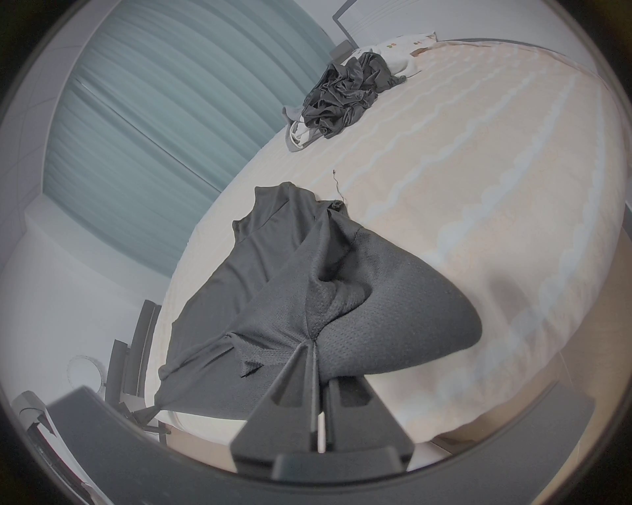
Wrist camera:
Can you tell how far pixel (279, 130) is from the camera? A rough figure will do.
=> About 52 in.
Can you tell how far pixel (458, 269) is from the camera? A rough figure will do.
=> About 4 in.
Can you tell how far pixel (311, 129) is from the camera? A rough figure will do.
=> About 15 in.
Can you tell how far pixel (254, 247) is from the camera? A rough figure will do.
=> About 10 in.
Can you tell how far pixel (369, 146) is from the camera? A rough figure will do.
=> About 9 in.
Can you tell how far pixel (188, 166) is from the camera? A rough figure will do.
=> About 50 in.
